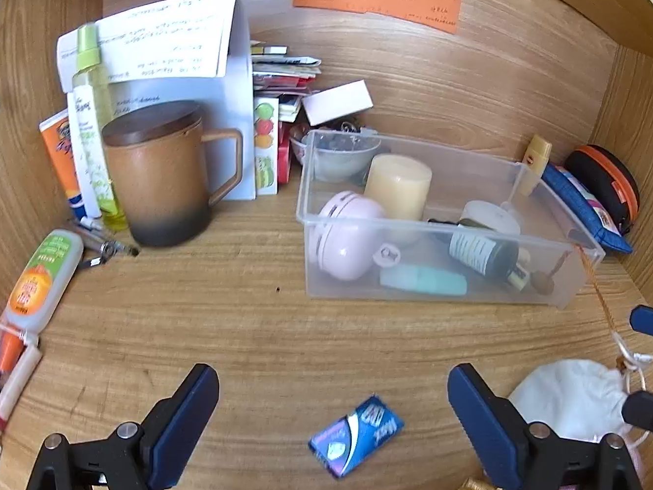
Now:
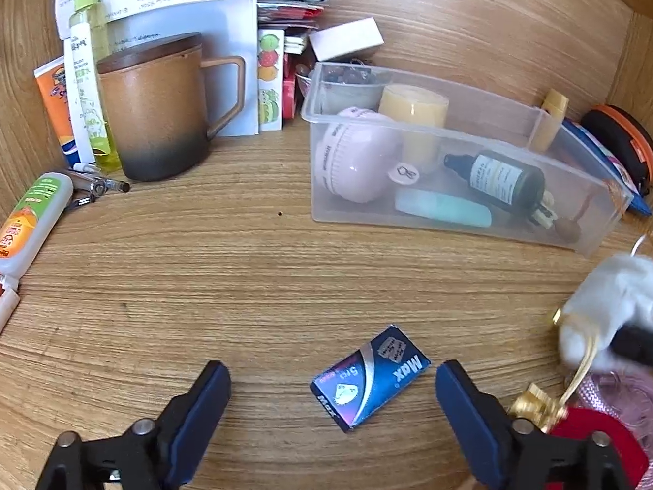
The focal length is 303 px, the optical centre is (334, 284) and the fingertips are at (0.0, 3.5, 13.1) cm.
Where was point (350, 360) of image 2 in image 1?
[339, 423]
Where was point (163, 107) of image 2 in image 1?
[168, 183]
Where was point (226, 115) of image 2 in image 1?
[226, 185]
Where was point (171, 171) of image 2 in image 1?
[177, 239]
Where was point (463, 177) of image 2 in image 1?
[444, 242]
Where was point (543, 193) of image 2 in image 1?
[517, 257]
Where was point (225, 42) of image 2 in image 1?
[223, 110]
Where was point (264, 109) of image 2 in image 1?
[261, 175]
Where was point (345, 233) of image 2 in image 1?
[335, 308]
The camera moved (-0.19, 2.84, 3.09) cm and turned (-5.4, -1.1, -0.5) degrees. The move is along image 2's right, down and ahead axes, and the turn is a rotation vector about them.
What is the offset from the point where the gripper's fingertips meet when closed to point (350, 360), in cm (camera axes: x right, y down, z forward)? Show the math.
Match in image 1: (339, 423)
Lens distortion: too large to triangulate
Depth by eye: about 12.8 cm
Right of the camera = (x - centre x) * depth / focal length = (350 - 334) * 12.8 / 303 = 0.7 cm
Down from the camera = (y - centre y) * depth / focal length = (360 - 284) * 12.8 / 303 = 3.2 cm
From the fingertips = (right, down, depth) - fingertips = (0.7, 3.2, 12.8) - (0.0, 3.5, 13.1) = (0.7, -0.3, -0.3) cm
Between the fingers? yes
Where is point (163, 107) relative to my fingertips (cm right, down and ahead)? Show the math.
Match in image 1: (168, 183)
Lens distortion: too large to triangulate
Depth by eye: about 16.5 cm
Right of the camera: about -12.3 cm
Down from the camera: about -12.7 cm
From the fingertips = (right, down, depth) - fingertips = (-12.3, -12.7, 16.5) - (0.0, 3.5, 13.1) = (-12.3, -16.2, 3.4) cm
Between the fingers? no
